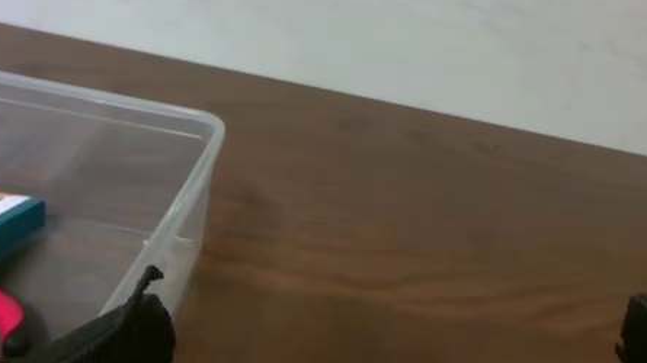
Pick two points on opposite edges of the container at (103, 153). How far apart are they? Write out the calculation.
True span ≈ 13.3 cm
Edges: (35, 317), (79, 89)
Span in the image = √((79 - 35)² + (317 - 89)²) = 232 px
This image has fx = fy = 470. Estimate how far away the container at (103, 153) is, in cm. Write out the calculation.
Distance from the camera = focal length × true span / span in the image = 470 × 13.3 / 232 = 26.9 cm
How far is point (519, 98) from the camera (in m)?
0.62
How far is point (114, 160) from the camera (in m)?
0.30
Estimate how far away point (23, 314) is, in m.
0.25
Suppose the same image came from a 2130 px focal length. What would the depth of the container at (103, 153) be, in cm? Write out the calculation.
Distance from the camera = focal length × true span / span in the image = 2130 × 13.3 / 232 = 122.1 cm
